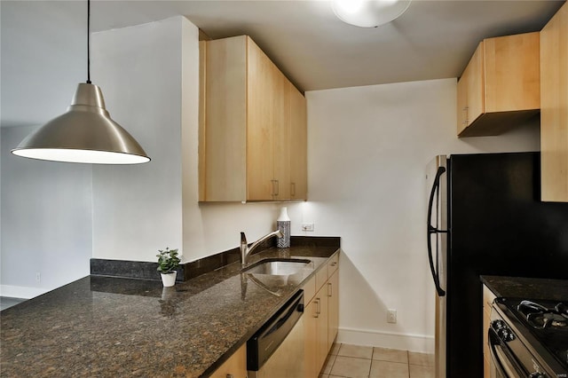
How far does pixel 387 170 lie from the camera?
3.15 m

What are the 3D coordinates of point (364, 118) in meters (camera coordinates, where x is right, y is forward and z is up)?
(0.74, 3.22, 0.65)

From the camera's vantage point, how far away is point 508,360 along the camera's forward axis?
57.2 inches

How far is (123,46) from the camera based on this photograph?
6.72 ft

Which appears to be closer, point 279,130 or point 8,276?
point 279,130

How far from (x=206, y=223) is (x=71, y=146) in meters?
1.08

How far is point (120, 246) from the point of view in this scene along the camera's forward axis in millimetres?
2041

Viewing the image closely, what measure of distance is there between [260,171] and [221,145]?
30 centimetres

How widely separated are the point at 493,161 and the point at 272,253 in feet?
5.68

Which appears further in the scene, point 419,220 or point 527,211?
point 419,220

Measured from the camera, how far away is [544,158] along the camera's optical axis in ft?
6.17

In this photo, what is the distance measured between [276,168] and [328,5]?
3.51ft

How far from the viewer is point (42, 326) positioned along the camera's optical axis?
50.2 inches

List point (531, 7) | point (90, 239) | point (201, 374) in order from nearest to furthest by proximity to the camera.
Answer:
point (201, 374), point (531, 7), point (90, 239)

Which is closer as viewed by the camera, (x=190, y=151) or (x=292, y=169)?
(x=190, y=151)

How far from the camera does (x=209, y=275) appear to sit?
2.06 metres

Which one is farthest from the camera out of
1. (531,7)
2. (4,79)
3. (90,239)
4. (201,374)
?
(90,239)

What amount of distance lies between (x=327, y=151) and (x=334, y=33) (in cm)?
131

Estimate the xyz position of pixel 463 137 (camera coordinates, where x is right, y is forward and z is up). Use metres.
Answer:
(1.53, 2.95, 0.44)

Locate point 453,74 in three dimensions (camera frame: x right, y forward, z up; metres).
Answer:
(1.40, 2.88, 0.95)

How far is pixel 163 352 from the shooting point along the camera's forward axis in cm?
105

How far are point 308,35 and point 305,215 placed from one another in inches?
67.1

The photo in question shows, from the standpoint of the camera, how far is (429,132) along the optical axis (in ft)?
10.0
